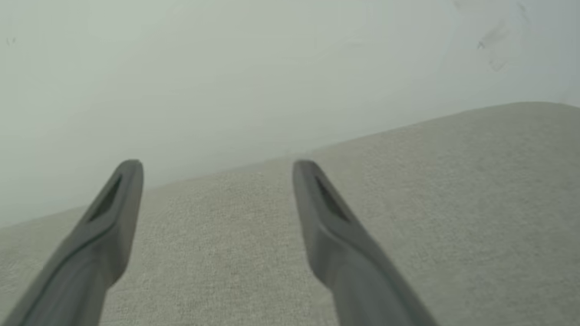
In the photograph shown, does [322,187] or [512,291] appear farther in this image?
[512,291]

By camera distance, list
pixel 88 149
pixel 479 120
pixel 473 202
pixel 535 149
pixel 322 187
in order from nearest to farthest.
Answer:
pixel 322 187 → pixel 473 202 → pixel 535 149 → pixel 479 120 → pixel 88 149

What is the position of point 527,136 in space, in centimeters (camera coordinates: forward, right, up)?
(42.5, 23.7, 2.8)

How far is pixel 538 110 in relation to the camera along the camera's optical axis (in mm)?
480

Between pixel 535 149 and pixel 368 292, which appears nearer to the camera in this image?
pixel 368 292

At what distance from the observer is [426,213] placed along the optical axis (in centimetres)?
33.8

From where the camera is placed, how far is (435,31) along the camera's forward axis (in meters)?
0.63

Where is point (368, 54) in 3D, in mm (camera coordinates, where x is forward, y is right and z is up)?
(635, 125, 177)

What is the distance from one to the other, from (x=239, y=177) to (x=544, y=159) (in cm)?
30.2

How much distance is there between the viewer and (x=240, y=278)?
0.31 m

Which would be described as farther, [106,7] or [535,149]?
[106,7]

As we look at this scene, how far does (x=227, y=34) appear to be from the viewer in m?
0.59

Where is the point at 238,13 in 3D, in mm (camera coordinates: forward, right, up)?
(582, -80, 240)

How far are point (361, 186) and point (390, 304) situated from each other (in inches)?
12.82

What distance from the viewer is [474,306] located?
0.26 metres

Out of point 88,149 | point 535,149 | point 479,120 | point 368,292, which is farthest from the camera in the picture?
point 88,149

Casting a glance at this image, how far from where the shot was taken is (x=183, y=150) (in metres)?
0.68

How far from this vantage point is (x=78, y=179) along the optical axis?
2.227 feet

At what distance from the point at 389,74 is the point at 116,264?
63.0 centimetres

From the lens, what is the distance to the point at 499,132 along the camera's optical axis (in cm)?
44.2

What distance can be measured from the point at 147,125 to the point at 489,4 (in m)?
0.58

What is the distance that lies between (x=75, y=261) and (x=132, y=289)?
0.915ft

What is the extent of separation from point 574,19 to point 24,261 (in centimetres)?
86.0
